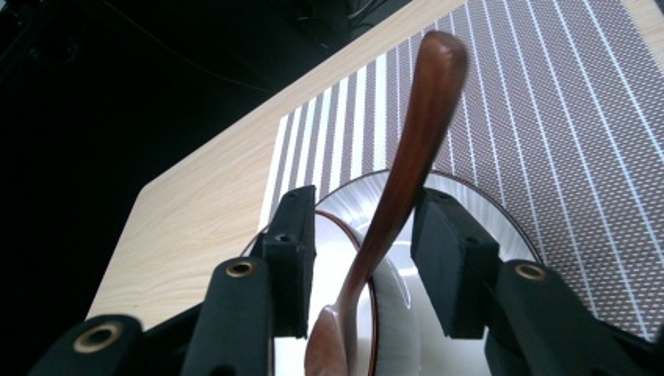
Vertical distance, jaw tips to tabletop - 103 millimetres.
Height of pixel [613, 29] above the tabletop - 0 millimetres.
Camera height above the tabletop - 182 millimetres.
